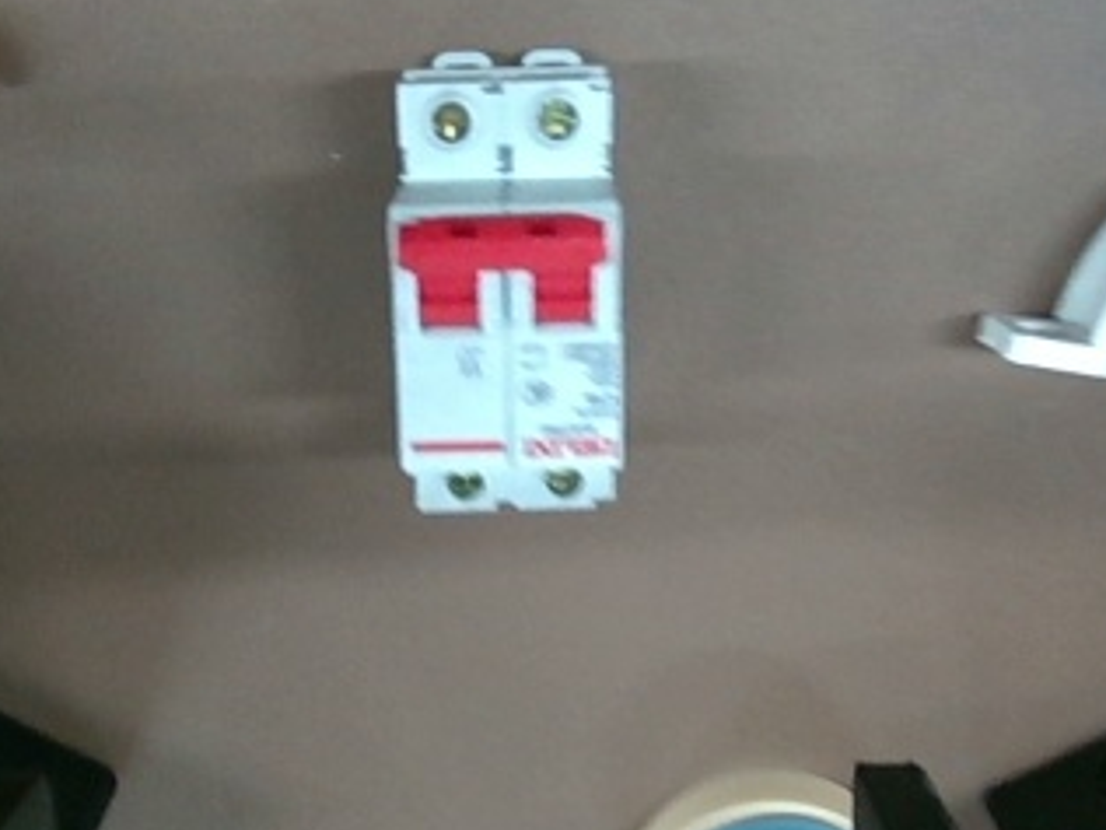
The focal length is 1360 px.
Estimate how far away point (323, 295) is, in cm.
27.8
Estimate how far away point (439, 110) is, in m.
0.225
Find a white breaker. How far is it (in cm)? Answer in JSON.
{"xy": [509, 215], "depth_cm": 20.7}
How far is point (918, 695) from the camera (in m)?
0.303
